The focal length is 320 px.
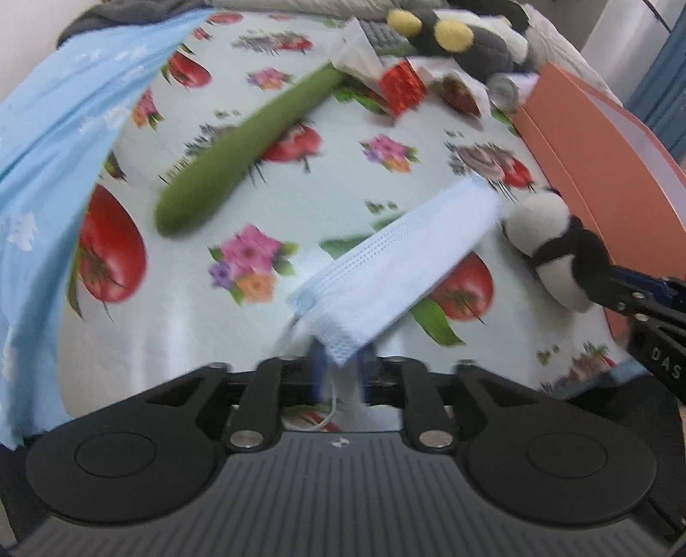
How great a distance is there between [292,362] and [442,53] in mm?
490

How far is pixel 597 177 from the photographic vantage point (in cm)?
25.4

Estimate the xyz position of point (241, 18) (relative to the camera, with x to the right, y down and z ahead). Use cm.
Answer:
(-18.5, -45.8, 43.0)

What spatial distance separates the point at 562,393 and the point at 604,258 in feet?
0.347

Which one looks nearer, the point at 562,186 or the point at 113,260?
the point at 113,260

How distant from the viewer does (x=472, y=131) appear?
0.354 m

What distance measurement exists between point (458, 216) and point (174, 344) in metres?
0.190

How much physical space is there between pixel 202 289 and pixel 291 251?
6.5 cm

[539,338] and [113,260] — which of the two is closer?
[113,260]

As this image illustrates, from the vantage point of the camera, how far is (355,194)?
0.255 metres

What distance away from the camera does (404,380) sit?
90 mm

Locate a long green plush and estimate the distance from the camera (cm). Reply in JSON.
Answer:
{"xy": [240, 154], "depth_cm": 23.1}

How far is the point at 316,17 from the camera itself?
0.478 meters

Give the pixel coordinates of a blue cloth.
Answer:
(56,171)

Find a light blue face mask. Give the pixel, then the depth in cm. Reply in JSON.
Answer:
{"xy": [398, 266], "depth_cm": 16.5}

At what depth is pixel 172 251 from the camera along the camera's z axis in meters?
0.197

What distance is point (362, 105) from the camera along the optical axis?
1.094ft

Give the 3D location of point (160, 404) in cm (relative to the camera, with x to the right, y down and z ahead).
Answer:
(-4.5, 3.3, 6.5)

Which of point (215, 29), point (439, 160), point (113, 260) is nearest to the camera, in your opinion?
point (113, 260)

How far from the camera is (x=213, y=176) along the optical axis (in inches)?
8.33
